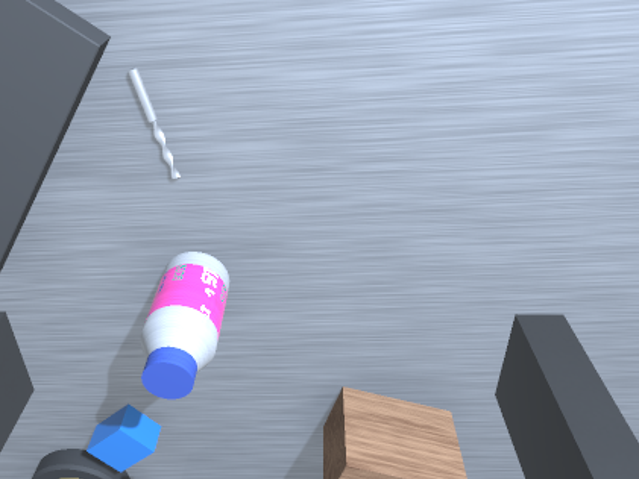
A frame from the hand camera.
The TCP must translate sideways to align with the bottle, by 60 millimeters to the left.
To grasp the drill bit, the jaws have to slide left.
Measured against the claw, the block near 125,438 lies left.
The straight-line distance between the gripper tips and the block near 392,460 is 340 millimeters.
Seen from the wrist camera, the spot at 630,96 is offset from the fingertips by 191 millimeters to the right.
